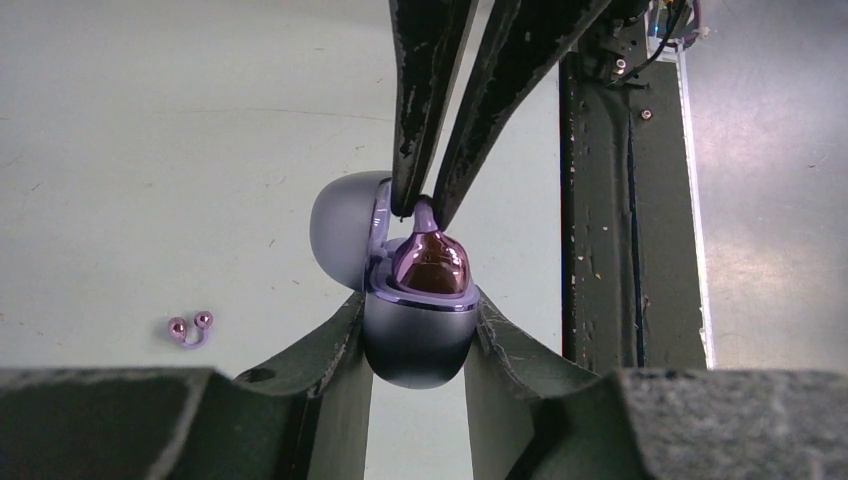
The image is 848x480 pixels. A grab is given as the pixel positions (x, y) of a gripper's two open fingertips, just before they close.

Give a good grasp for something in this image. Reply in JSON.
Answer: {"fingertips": [[159, 338], [203, 322]]}

